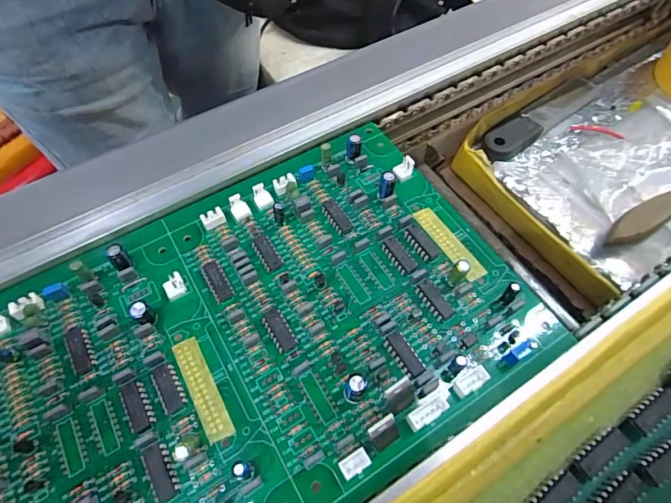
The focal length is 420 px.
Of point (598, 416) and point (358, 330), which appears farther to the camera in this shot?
point (358, 330)

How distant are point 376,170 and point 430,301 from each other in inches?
3.05

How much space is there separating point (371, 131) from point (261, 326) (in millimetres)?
125

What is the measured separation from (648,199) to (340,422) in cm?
28.1

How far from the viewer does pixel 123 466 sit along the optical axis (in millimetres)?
153

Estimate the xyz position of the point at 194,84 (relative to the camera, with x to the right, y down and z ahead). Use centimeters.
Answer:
(-18.6, -21.9, 55.6)

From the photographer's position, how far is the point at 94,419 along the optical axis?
162mm

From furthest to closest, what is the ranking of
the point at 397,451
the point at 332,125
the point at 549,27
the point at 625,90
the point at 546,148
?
the point at 625,90 > the point at 546,148 > the point at 549,27 > the point at 332,125 > the point at 397,451

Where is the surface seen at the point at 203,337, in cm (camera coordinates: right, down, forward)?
(-5.5, 3.6, 17.7)

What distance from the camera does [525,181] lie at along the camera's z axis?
322 millimetres

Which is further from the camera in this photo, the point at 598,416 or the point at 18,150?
the point at 18,150

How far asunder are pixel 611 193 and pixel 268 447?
29.7 centimetres

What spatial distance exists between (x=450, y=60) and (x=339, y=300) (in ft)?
0.540

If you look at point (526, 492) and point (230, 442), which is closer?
point (526, 492)

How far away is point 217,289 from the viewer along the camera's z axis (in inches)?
7.28

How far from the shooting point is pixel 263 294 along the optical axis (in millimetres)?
185

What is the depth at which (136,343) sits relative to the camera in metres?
0.176

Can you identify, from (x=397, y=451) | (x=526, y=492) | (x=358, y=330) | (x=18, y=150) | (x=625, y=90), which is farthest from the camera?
(x=18, y=150)

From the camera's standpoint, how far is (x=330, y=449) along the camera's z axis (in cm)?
15.5

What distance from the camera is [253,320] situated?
180 millimetres

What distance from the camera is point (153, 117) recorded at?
0.463 metres

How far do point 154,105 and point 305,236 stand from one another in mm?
352

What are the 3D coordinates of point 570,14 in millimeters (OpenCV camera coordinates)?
(157, -158, 278)
